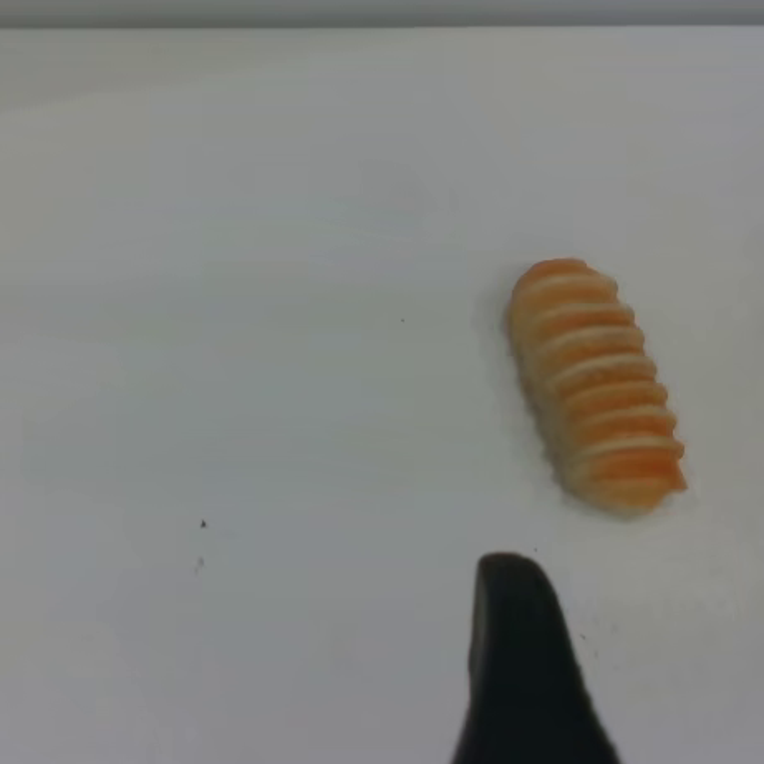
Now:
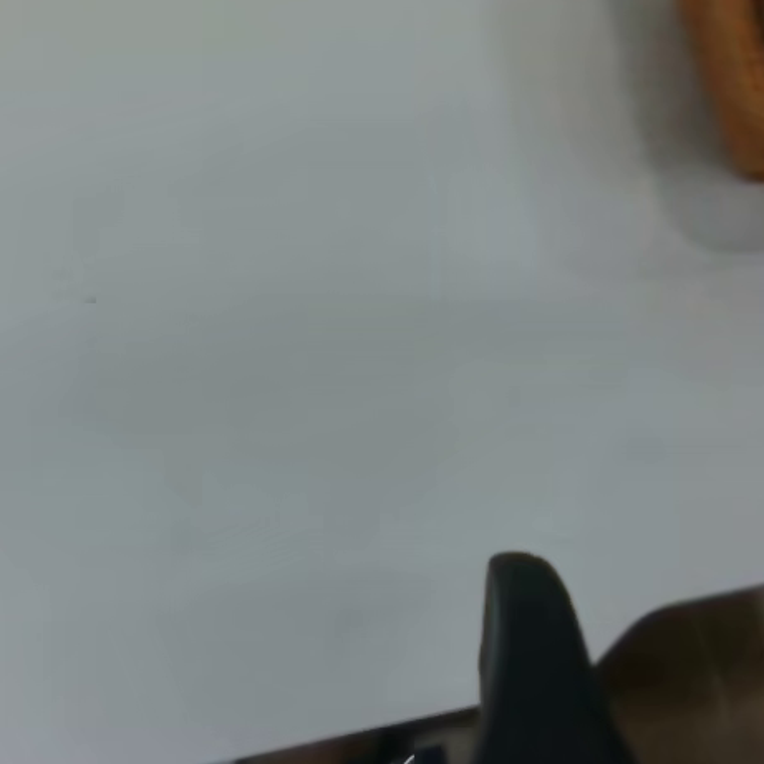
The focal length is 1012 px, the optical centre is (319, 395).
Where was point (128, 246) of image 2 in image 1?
[247, 477]
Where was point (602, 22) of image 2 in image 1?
[749, 361]
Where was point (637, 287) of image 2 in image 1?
[749, 639]
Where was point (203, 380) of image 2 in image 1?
[290, 631]
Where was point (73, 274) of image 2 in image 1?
[189, 493]
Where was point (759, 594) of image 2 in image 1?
out of view
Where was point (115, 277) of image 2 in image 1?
[228, 505]
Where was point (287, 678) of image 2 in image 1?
out of view
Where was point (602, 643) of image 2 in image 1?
out of view
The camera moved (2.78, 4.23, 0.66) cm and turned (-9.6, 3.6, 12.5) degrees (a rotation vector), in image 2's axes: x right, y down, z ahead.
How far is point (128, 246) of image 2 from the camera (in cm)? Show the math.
In image 1: (247, 477)
Lens distortion: small
With the camera's turn undone = (247, 477) rotated by (9.6, -3.6, -12.5) degrees = (184, 329)
Shift in y = 329 − 246 = 83 px
Pixels from centre = 329 − 395 = -66 px
Depth = (focal length × move down − pixels from centre × move ahead) / shift = (1012 × 4.23 − (-66) × 0.66) / 83 = (4280.76 − (-43.56)) / 83 = 4324.32 / 83 = 52.1 cm
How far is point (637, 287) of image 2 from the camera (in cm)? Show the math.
In image 1: (749, 639)
Lens distortion: small
With the camera's turn undone = (749, 639) rotated by (9.6, -3.6, -12.5) degrees = (692, 375)
Shift in y = 375 − 287 = 88 px
Pixels from centre = 375 − 395 = -20 px
Depth = (focal length × move down − pixels from centre × move ahead) / shift = (1012 × 4.23 − (-20) × 0.66) / 88 = (4280.76 − (-13.2)) / 88 = 4293.96 / 88 = 48.8 cm
